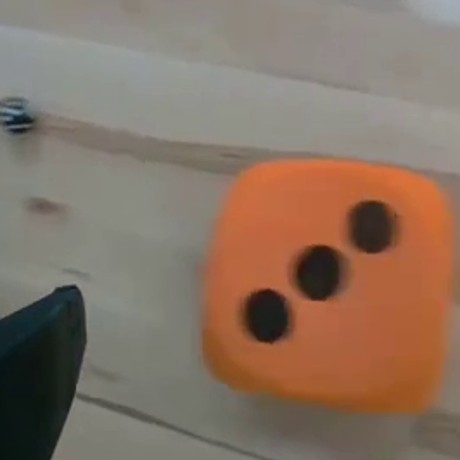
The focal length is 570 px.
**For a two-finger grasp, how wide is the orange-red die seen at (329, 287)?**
roughly 77 mm

